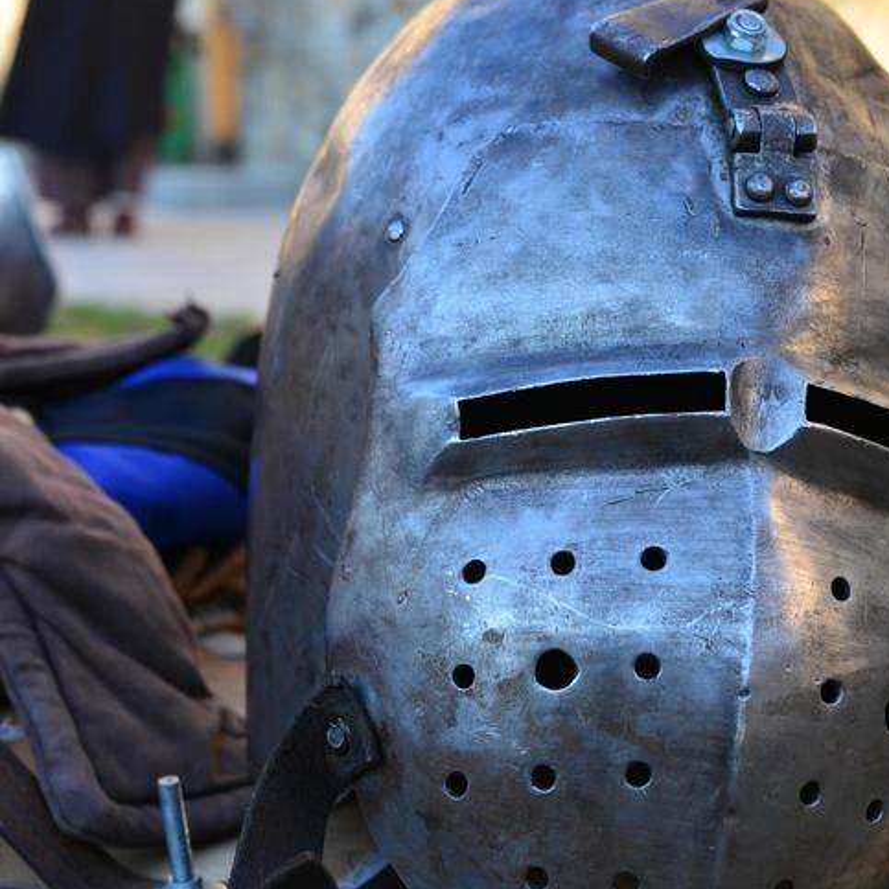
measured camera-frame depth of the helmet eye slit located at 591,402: 733 mm
